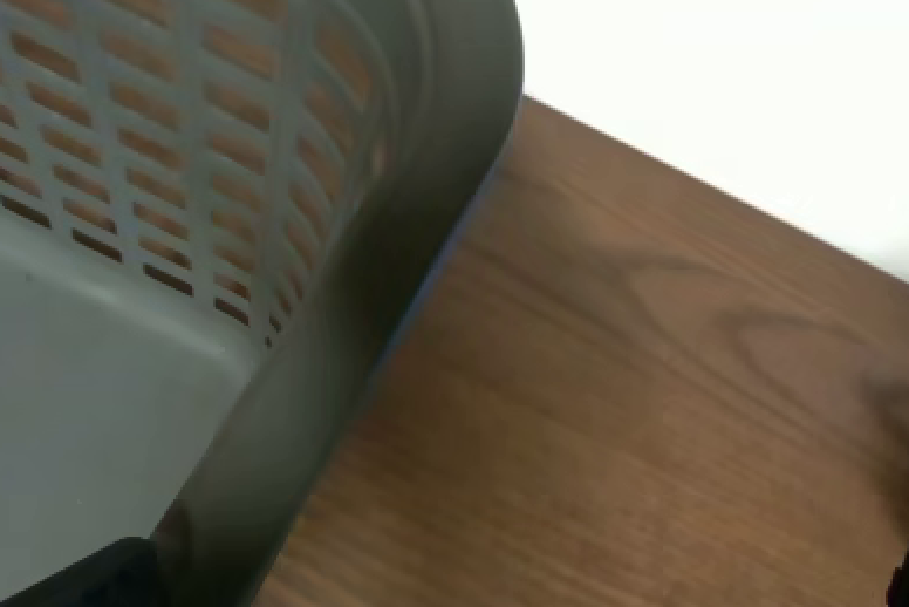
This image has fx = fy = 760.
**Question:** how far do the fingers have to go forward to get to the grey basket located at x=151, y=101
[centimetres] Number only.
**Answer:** 19.6

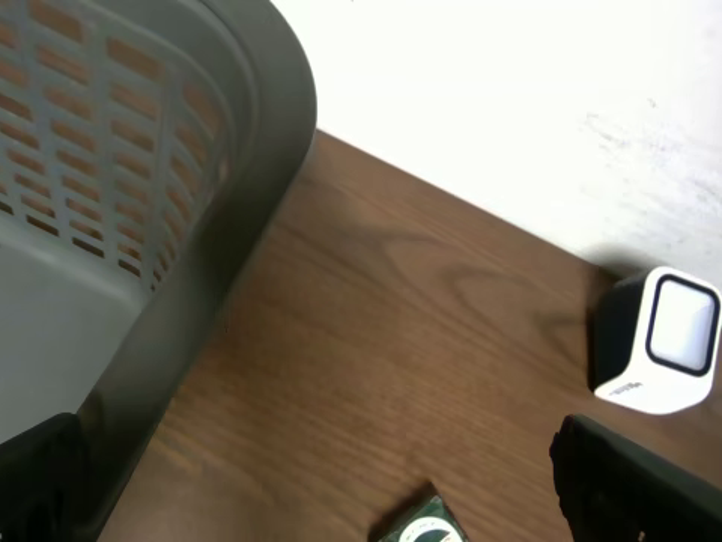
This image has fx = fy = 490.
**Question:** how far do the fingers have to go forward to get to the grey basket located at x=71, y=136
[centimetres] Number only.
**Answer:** 18.2

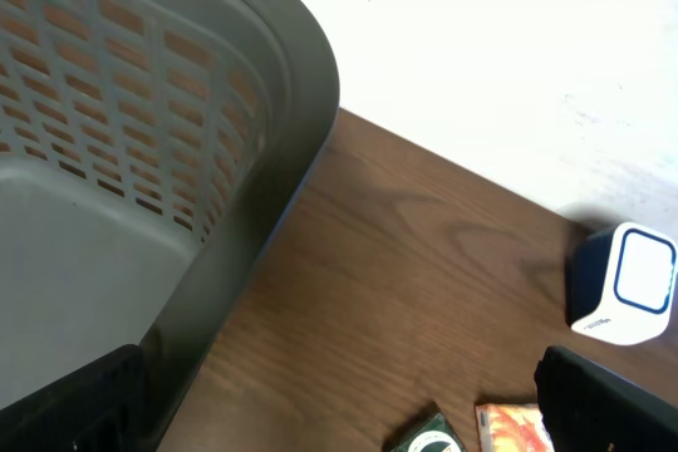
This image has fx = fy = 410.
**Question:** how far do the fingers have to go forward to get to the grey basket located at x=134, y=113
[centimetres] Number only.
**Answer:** 19.5

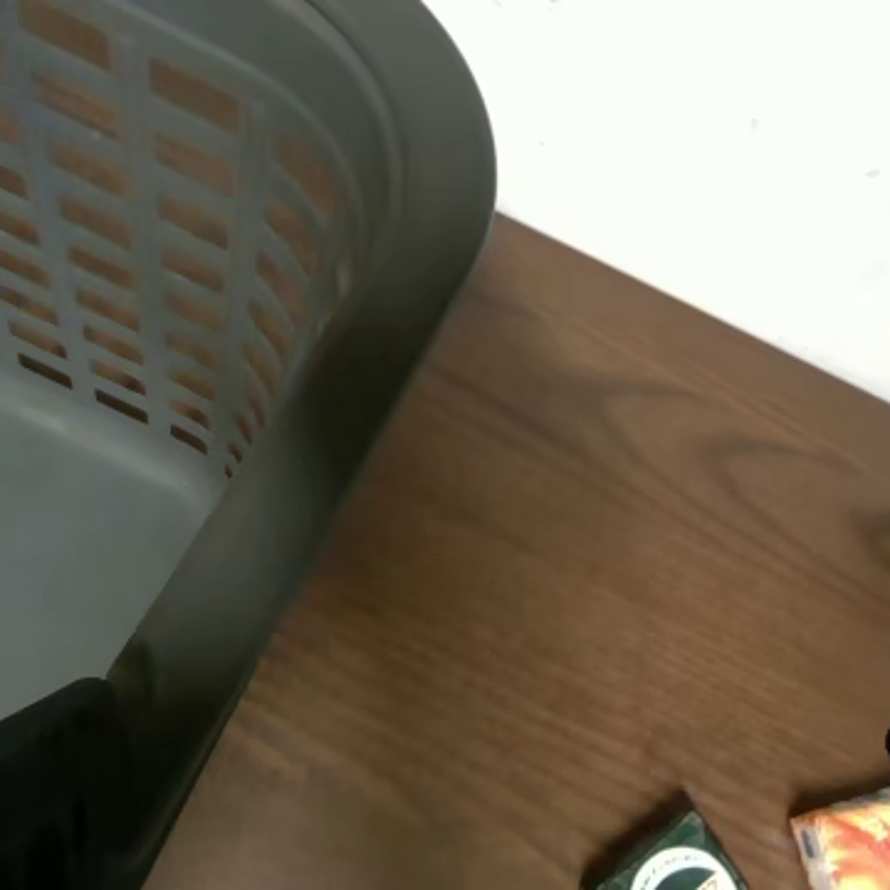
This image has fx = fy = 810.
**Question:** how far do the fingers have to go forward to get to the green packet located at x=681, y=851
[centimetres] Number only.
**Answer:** 17.4

